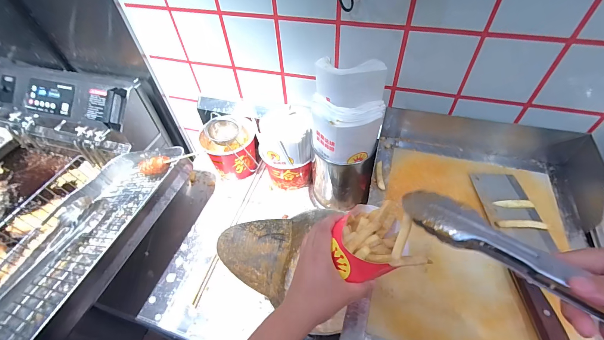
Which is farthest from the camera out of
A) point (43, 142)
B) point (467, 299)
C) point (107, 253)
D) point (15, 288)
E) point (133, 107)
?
point (43, 142)

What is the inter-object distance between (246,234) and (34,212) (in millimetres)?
460

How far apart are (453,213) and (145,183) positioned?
2.072ft

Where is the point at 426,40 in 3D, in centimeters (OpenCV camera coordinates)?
(21.3, -22.2, 49.4)

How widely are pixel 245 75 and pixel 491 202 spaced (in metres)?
0.56

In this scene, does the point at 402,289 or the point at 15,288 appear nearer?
the point at 402,289

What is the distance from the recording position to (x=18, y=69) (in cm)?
80.4

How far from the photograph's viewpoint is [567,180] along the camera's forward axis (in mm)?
511

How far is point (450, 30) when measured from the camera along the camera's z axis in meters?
0.47

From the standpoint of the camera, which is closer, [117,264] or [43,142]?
[117,264]

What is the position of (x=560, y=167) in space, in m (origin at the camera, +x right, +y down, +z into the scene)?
(0.479, -0.004, 0.534)

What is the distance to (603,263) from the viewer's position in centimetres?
21.6

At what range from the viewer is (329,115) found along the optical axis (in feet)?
1.56

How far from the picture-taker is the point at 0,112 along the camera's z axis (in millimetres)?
826

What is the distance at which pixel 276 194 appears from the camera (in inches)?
27.46

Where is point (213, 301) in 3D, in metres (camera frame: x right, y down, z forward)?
(-0.170, 0.253, 0.553)

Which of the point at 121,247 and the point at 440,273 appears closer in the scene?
the point at 440,273

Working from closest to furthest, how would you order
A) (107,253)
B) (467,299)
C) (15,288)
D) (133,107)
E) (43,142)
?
(467,299) < (107,253) < (15,288) < (133,107) < (43,142)

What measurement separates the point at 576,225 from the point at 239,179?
65.3cm

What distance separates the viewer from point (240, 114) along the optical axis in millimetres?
706

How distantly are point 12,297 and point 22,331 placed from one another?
0.09 meters

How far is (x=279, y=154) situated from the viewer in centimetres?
58.7

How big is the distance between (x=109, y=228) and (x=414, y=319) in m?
0.58
